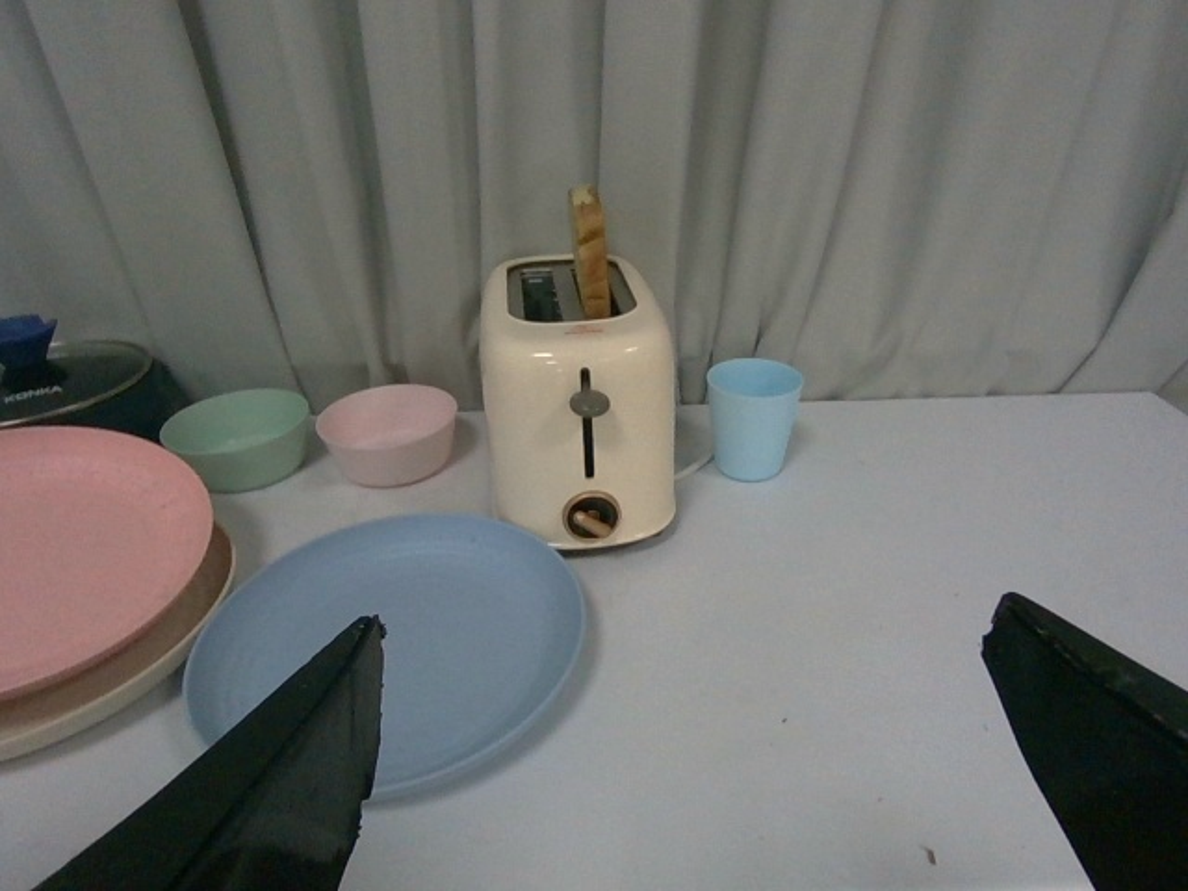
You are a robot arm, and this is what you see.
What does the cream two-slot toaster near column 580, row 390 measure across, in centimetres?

12.5 cm

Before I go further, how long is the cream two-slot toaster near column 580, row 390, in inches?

7.6 in

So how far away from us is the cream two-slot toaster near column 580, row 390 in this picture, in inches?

18.2 in

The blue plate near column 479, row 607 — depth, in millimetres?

479 mm

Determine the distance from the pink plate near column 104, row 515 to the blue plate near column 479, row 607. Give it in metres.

0.285 m

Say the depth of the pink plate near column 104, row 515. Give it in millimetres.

524 mm

